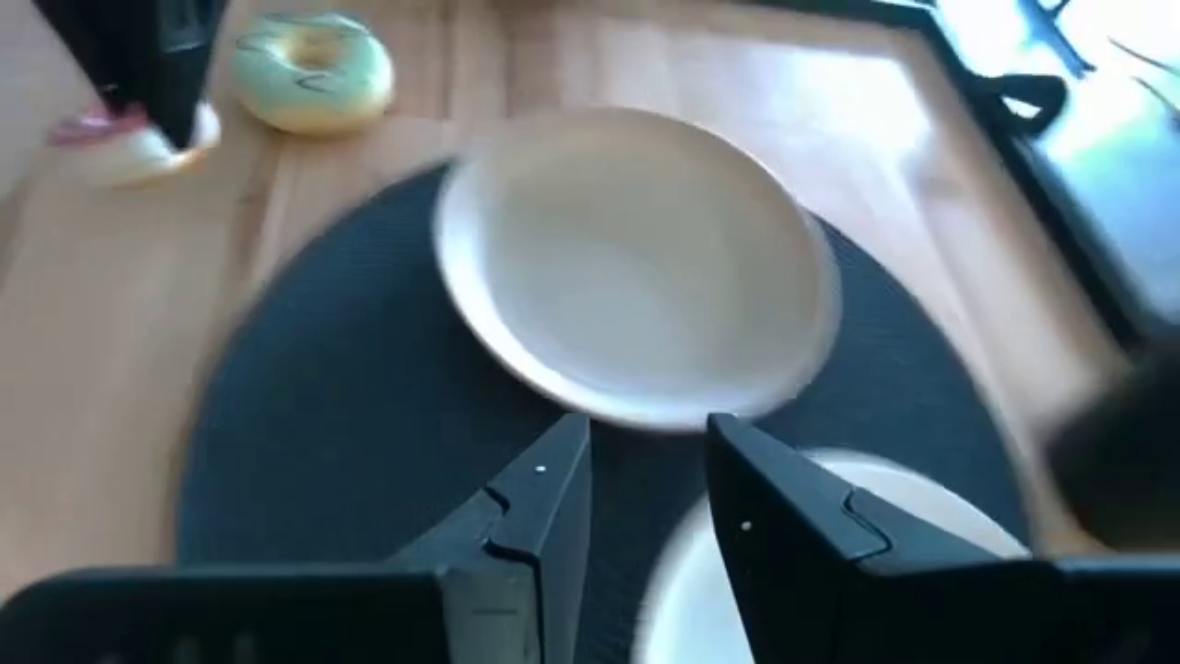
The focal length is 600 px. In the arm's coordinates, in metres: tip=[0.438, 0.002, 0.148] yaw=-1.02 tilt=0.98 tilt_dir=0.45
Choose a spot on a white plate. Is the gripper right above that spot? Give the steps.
White plate: at (633, 249)
Going straight down, the gripper lands at: (565, 606)
Error right in the image ≈ 0.029 m
Error up in the image ≈ 0.179 m
Image right, in the arm's axes = (cos(yaw), sin(yaw)) = (cos(-1.02), sin(-1.02)) = (0.523, -0.852)
Image up, in the arm's axes = (-sin(yaw), cos(yaw)) = (0.852, 0.523)
Move = error right × image right + error up × image up = 0.029 × (0.523, -0.852) + 0.179 × (0.852, 0.523) = (0.168, 0.069) m
New position = tip + move = (0.438, 0.002) + (0.168, 0.069) = (0.606, 0.071) m
Distance to move = √(0.168² + 0.069²) = 0.182 m
Lined up (within 0.02 m)? 0.182 ≥ 0.02, so no
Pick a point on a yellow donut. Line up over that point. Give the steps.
Yellow donut: at (314, 65)
Going straight down, the gripper lands at: (565, 606)
Error right in the image ≈ -0.153 m
Error up in the image ≈ 0.261 m
Image right, in the arm's axes = (cos(yaw), sin(yaw)) = (cos(-1.02), sin(-1.02)) = (0.523, -0.852)
Image up, in the arm's axes = (-sin(yaw), cos(yaw)) = (0.852, 0.523)
Move = error right × image right + error up × image up = -0.153 × (0.523, -0.852) + 0.261 × (0.852, 0.523) = (0.142, 0.267) m
New position = tip + move = (0.438, 0.002) + (0.142, 0.267) = (0.580, 0.269) m
Distance to move = √(0.142² + 0.267²) = 0.302 m
Lined up already (within 0.02 m)? 0.302 ≥ 0.02, so no
